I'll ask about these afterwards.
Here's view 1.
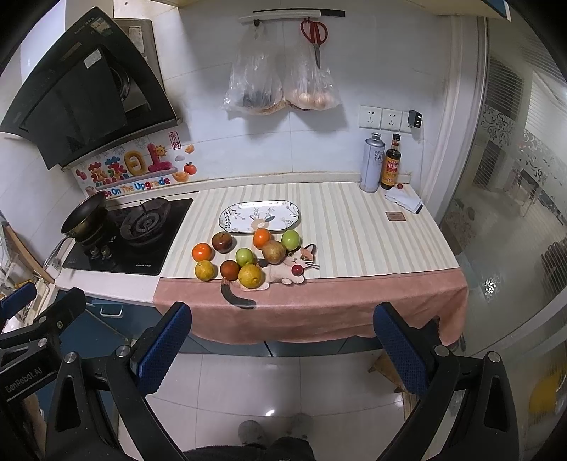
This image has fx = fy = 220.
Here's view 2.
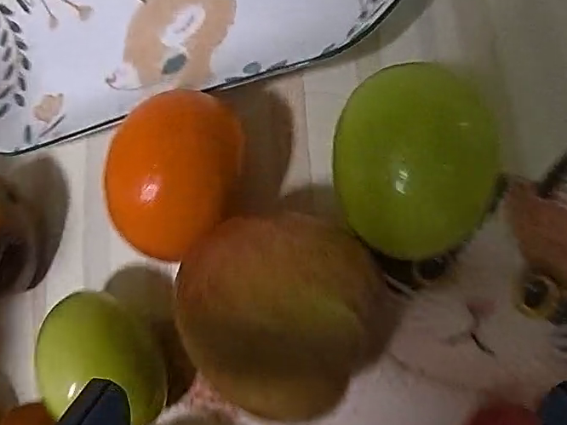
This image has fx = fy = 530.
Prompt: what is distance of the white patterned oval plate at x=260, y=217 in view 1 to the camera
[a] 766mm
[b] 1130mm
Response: [a]

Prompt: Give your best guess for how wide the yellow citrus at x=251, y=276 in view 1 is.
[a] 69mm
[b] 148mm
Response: [a]

